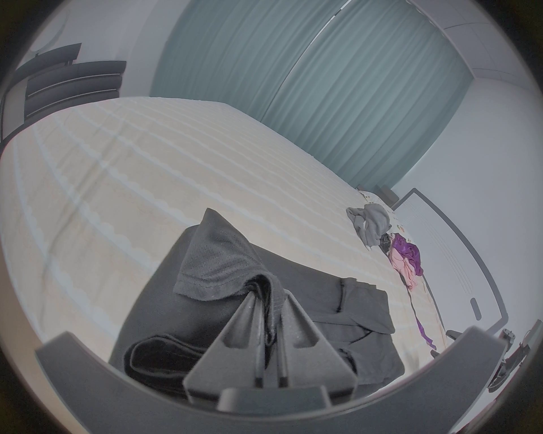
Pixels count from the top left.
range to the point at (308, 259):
266 millimeters
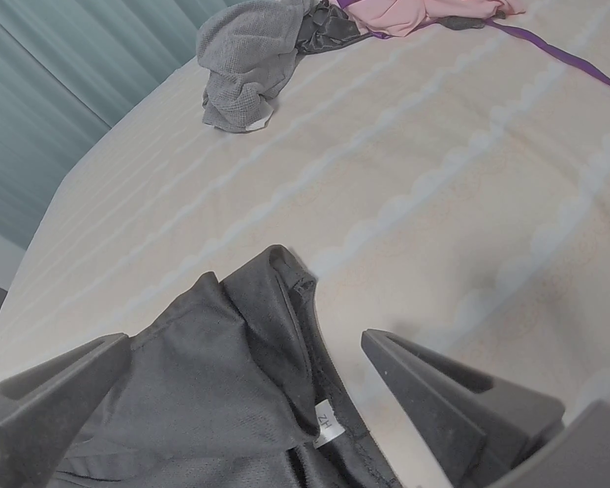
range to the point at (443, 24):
238 millimeters
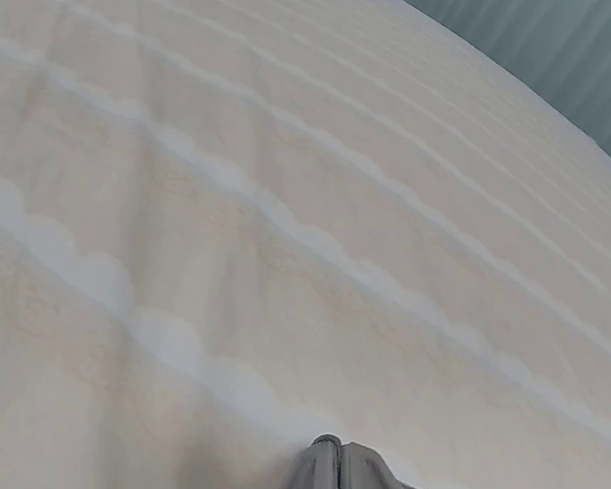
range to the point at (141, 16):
252 millimeters
